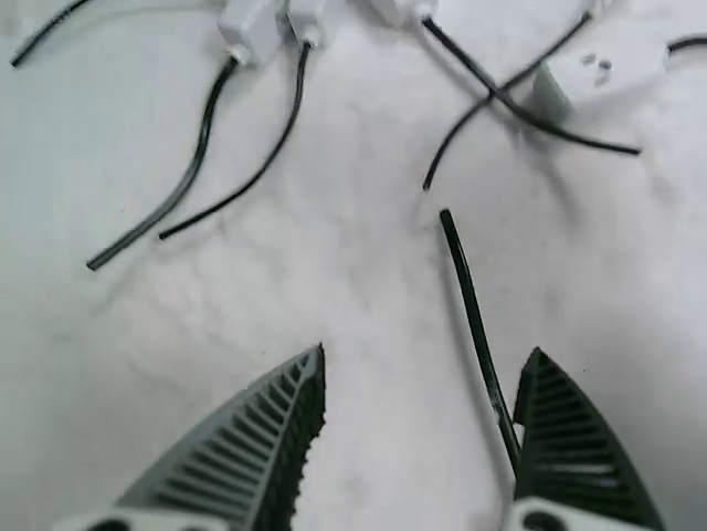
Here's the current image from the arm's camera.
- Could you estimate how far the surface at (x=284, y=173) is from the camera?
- 24.4 cm.
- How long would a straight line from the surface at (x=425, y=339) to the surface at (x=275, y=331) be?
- 6.7 cm.
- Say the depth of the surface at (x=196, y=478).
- 8.4 cm.
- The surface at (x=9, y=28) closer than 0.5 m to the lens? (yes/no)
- Yes.
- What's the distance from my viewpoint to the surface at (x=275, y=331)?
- 22.4 cm.
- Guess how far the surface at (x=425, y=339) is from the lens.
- 21.5 cm.
